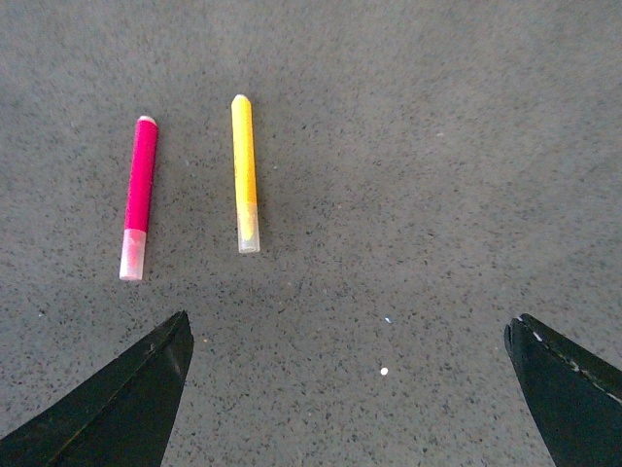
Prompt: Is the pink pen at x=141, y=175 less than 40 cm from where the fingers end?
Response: yes

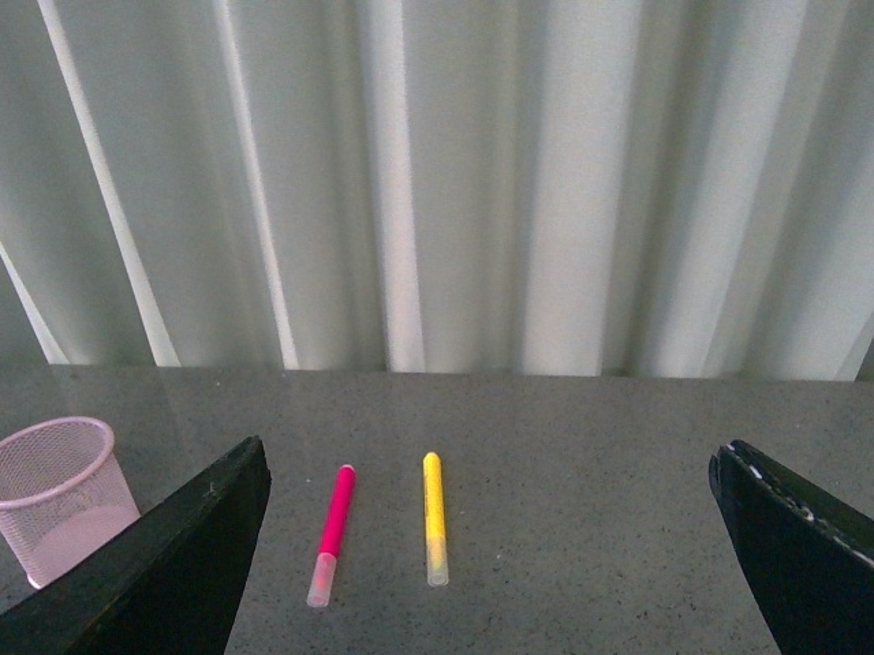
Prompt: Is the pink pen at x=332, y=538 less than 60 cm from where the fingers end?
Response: yes

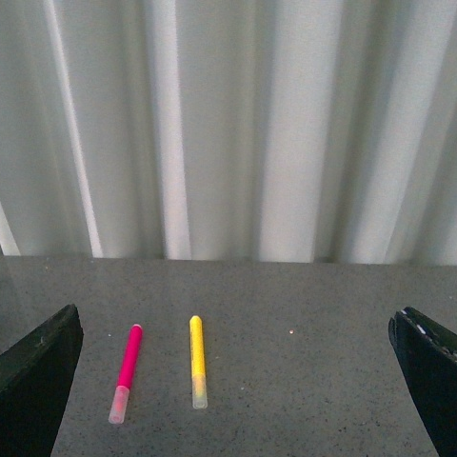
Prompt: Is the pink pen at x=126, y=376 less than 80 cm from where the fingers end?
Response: yes

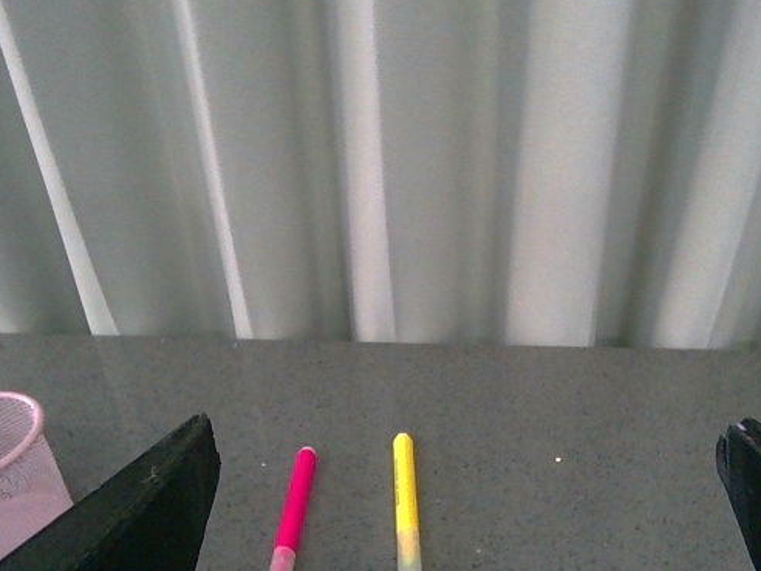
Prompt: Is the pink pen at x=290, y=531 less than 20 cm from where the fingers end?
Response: no

